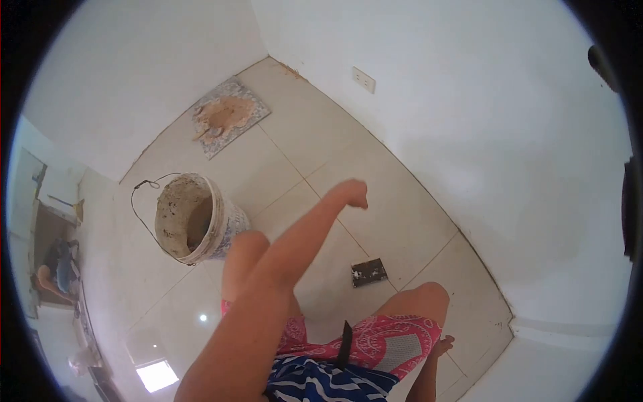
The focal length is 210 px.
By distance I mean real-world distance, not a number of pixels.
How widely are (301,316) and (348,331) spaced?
0.391ft

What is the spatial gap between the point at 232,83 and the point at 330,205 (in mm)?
1290

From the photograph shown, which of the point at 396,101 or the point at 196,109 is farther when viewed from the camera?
the point at 196,109

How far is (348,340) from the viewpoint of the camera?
381 mm

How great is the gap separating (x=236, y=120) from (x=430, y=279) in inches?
48.49

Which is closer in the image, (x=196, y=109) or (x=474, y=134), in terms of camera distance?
(x=474, y=134)

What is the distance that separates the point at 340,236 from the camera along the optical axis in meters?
0.798

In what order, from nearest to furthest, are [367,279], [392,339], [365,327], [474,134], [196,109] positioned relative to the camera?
[392,339]
[365,327]
[367,279]
[474,134]
[196,109]

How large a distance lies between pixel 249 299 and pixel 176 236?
60.6 cm

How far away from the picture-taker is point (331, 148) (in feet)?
2.913

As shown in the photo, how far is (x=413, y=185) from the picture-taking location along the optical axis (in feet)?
2.710

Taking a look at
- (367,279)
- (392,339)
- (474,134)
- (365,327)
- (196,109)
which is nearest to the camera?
(392,339)

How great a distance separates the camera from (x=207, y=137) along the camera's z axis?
1.005 meters

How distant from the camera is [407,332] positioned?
351mm

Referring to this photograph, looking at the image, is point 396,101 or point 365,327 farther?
point 396,101

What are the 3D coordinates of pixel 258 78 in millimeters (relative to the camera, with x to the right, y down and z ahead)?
(-436, -880, 1140)

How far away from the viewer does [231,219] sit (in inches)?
25.52

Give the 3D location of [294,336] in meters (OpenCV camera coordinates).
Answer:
(-0.068, 0.294, 0.407)

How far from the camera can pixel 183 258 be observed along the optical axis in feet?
1.670

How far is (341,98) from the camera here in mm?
931

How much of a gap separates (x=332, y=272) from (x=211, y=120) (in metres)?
1.089

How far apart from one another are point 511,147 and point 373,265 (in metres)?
0.985

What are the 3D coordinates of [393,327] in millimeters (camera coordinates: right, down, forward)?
(151, 256, 373)
